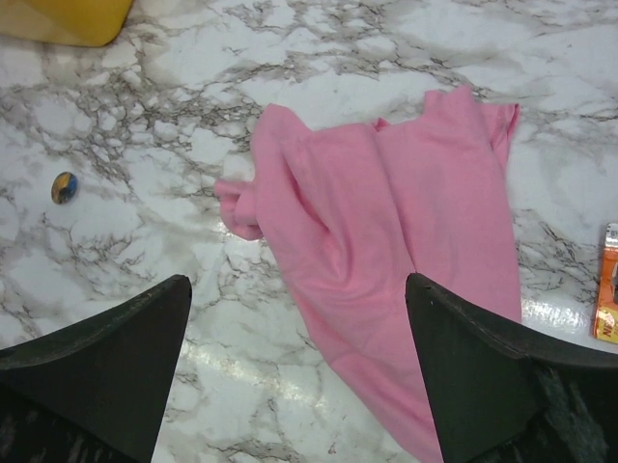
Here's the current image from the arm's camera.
[request] how much do we shift the wrist sideways to center the fingers on the clothing at 359,206
[reply] right: 49 mm
[request] Tell me the along-axis distance from the gripper's tips to the clothing at 359,206.
[reply] 149 mm
